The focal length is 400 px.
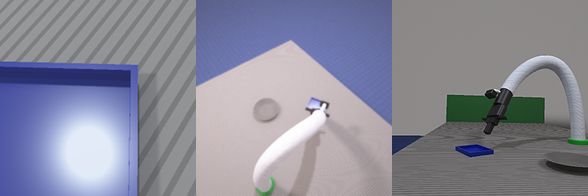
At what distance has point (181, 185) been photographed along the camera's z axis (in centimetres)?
20.5

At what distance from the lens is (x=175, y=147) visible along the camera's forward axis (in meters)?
0.216

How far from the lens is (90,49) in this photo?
0.252 meters

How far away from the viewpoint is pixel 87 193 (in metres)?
0.201

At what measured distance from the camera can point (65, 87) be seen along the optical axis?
0.234 meters

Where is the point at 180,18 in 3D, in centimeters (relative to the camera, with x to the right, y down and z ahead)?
(5.3, -5.2, 26.3)

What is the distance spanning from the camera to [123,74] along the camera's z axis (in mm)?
229

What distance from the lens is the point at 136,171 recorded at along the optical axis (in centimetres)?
19.5

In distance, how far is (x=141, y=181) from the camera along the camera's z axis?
0.206 meters

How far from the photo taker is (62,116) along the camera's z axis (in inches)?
8.81
